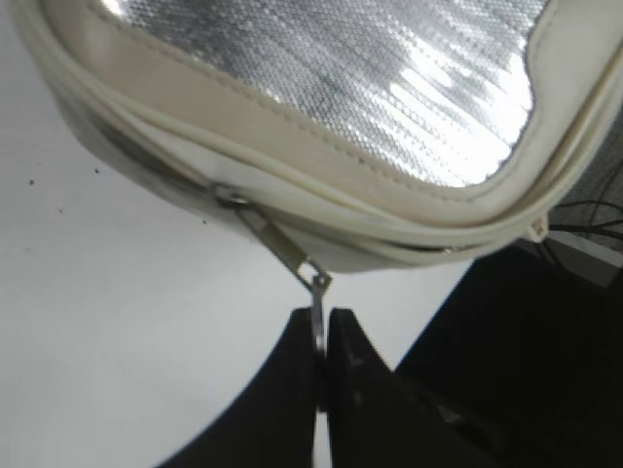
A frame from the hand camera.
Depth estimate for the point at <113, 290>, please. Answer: About 24.8 cm
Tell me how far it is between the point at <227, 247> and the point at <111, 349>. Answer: About 7.8 cm
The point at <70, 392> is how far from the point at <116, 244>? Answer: About 7.8 cm
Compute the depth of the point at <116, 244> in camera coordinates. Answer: About 24.7 cm
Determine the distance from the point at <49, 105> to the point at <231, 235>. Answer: About 10.9 cm
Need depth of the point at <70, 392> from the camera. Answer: About 24.6 cm
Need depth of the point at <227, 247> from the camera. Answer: About 26.2 cm
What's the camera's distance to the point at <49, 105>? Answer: About 23.6 cm
